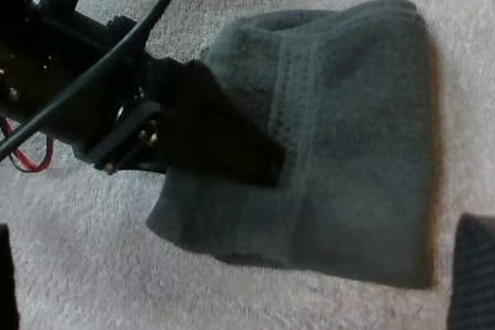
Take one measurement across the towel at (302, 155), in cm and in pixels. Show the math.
Real size: about 14.5 cm
Opposite edges: (287, 268), (322, 10)
Size in pixels = sqrt((322 - 287)^2 + (268 - 10)^2) = 260 px
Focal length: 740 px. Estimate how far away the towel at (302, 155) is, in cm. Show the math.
Depth = focal length * real size / size in pixels = 740 * 14.5 / 260 = 41.3 cm
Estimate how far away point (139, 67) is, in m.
0.323
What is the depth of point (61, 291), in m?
0.426
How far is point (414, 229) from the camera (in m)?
0.359
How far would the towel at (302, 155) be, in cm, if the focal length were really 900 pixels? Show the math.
Depth = focal length * real size / size in pixels = 900 * 14.5 / 260 = 50.2 cm
